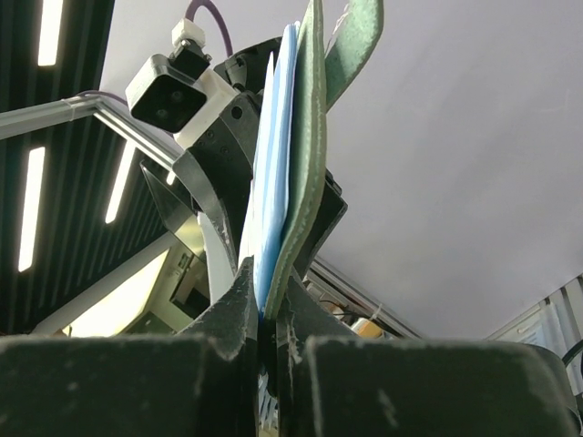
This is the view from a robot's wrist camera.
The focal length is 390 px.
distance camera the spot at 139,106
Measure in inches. 10.1 in.
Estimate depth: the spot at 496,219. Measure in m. 0.630 m.
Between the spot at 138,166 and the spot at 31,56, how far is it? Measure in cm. 164.0 cm.
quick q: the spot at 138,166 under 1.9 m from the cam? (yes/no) No.
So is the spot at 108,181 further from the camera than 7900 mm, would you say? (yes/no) No.
